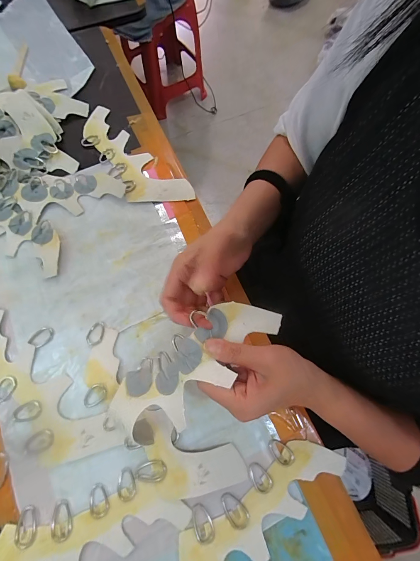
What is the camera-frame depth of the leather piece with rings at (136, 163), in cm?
41.4
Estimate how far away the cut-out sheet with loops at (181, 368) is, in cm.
25.4
